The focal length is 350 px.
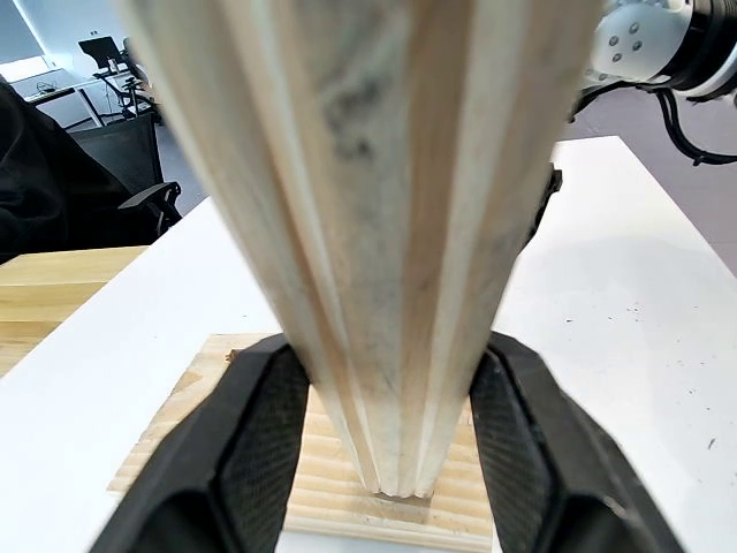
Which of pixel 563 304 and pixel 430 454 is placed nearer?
pixel 430 454

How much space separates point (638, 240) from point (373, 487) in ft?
1.155

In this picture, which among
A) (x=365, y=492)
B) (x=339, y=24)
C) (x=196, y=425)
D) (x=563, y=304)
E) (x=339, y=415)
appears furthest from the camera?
(x=563, y=304)

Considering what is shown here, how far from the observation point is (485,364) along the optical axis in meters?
0.077

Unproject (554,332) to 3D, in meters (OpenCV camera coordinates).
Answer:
(0.135, 0.022, 0.269)

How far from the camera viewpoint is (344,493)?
181 millimetres

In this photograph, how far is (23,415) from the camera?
0.883 feet

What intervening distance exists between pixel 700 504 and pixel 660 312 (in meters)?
0.145

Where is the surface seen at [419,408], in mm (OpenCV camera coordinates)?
(10, 26, 87)

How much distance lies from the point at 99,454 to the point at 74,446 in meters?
0.025

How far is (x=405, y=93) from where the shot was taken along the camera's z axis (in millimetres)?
39

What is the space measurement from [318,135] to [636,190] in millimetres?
492

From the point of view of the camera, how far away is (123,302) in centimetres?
35.9

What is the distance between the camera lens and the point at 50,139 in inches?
29.62

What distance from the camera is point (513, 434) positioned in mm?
62

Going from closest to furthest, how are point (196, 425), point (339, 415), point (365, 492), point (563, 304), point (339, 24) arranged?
point (339, 24), point (196, 425), point (339, 415), point (365, 492), point (563, 304)

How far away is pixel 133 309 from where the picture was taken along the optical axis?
0.349 m

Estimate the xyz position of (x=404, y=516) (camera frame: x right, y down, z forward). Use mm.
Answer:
(12, 104, 171)

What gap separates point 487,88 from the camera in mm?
39

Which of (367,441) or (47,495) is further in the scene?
(47,495)

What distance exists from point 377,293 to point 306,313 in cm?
1.6

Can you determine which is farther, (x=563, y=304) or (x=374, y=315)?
(x=563, y=304)

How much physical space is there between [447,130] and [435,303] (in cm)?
2.8
